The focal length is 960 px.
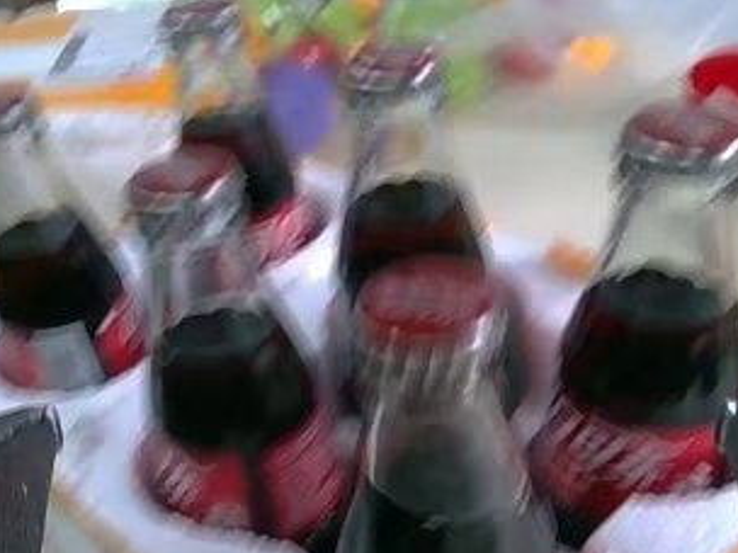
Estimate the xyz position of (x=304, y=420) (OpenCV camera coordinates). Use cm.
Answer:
(-1.6, 3.7, 24.4)

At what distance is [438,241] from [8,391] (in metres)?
0.141

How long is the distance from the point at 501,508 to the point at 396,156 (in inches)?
4.89

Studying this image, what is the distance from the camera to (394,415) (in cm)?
17.9

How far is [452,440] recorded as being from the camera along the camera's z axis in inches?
7.02

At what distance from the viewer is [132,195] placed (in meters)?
0.226

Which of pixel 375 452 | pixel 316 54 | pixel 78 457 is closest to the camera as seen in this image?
pixel 375 452

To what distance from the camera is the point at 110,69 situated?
49.5 cm

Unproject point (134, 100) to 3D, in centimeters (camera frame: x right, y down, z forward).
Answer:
(-11.3, -8.5, 46.7)

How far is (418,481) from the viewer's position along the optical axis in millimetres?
180

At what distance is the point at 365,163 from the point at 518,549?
13.0 centimetres

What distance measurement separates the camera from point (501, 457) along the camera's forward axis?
18.3cm

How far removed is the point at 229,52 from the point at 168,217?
0.447 ft

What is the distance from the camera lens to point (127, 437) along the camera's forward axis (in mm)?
265

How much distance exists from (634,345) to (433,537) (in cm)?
7.2

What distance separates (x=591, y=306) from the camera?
230 millimetres

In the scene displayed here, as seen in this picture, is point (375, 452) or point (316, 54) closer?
point (375, 452)

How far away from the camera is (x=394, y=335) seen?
0.171m

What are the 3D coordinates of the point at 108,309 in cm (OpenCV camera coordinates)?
(-8.3, 1.0, 30.0)

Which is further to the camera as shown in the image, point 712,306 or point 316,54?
point 316,54

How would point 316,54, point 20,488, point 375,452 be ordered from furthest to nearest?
point 316,54 → point 375,452 → point 20,488

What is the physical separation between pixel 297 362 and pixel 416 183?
6.7 centimetres
